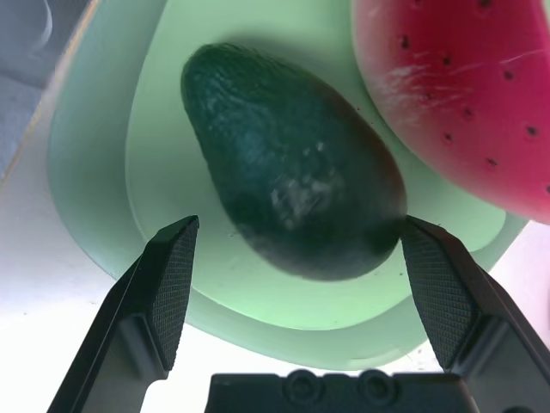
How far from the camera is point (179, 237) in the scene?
10.7 cm

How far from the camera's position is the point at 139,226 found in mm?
147

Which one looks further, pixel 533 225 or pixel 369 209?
pixel 533 225

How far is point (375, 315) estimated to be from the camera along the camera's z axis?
18.7 cm

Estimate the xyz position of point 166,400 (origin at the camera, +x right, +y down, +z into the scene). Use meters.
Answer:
(-0.060, 0.112, 0.193)

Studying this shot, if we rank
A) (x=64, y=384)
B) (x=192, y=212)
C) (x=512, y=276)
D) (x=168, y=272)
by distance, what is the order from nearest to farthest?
1. (x=64, y=384)
2. (x=168, y=272)
3. (x=192, y=212)
4. (x=512, y=276)

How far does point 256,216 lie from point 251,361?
0.114m

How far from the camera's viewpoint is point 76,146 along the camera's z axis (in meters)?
0.129

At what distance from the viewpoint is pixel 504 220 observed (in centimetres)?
18.5

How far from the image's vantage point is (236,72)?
0.110 m

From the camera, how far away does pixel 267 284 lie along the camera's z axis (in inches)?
6.77

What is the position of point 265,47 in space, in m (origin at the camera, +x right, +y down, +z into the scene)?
(-0.002, -0.063, 0.134)

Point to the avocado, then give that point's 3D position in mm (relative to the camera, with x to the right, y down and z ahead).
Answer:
(293, 198), at (7, -3, 108)

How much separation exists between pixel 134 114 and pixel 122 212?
4.2 cm

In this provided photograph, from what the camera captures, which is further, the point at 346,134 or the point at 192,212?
the point at 192,212

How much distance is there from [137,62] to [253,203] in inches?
2.66

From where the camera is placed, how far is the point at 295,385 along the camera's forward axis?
2.45 inches

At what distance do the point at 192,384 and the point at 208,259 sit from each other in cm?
8.4
